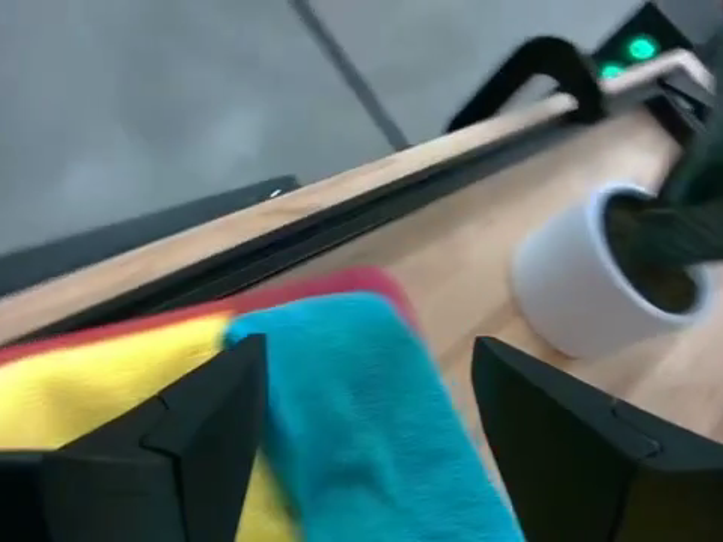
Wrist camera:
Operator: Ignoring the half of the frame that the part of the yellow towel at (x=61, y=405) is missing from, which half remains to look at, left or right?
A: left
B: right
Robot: A
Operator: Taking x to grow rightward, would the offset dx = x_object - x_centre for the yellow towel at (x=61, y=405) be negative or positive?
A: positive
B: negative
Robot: B
